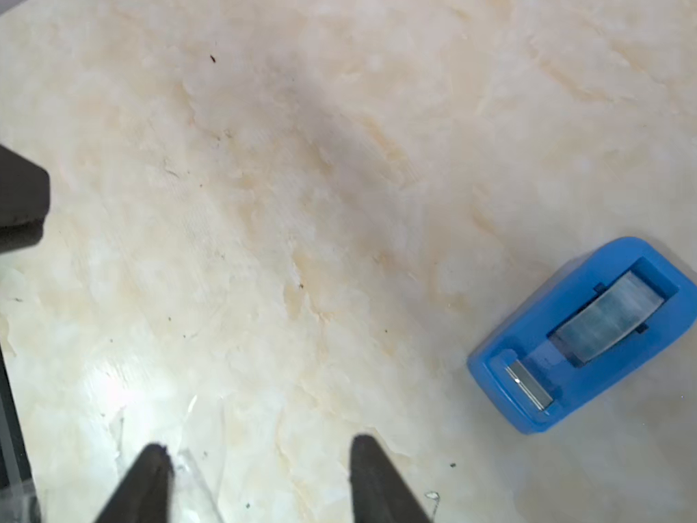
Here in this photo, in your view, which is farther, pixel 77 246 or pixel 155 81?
pixel 155 81

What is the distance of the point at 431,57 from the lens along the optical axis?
0.400 m

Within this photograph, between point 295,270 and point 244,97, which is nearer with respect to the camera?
point 295,270

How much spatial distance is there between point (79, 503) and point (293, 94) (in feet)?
1.093

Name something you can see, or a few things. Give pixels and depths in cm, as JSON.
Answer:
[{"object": "blue tape dispenser", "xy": [585, 332], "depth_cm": 28.7}]

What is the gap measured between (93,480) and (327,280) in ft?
0.685

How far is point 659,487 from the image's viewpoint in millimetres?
313

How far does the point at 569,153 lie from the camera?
0.373m

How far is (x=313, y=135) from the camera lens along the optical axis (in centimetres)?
38.0

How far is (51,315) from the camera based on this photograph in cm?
33.8

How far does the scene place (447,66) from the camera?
39.7cm

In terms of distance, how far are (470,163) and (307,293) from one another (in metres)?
0.156

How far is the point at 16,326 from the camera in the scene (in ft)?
1.099

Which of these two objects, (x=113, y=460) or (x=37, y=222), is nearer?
(x=37, y=222)

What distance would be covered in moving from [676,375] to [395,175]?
20.5cm

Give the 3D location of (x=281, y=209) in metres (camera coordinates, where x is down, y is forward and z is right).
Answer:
(-0.040, 0.361, -0.055)

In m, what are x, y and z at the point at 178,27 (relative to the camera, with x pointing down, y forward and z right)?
(-0.219, 0.417, -0.169)

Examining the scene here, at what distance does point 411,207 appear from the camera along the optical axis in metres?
0.362
